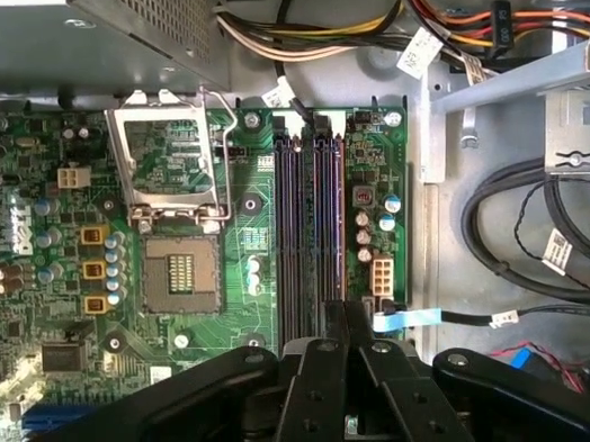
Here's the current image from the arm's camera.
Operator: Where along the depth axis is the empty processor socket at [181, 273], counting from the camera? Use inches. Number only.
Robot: 9.2
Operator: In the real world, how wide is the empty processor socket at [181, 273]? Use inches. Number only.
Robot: 1.5
